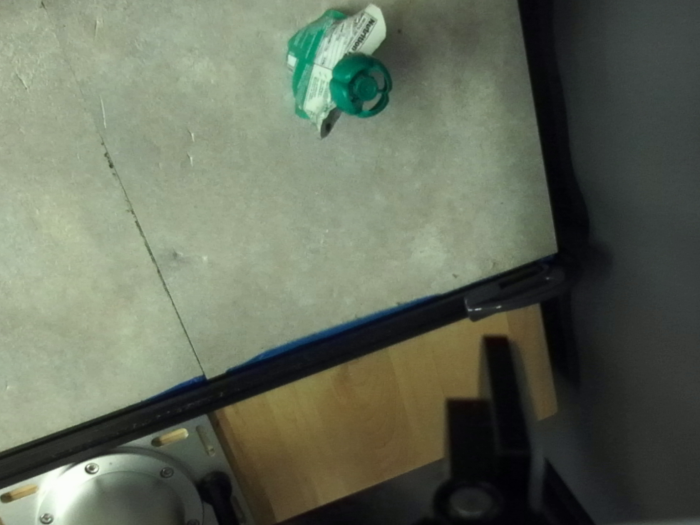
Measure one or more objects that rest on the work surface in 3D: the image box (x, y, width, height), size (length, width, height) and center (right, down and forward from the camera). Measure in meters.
1. green plastic bottle: [287, 5, 105, 132], [0.068, 0.031, 0.155], [-0.011, -0.116, 0.469] m

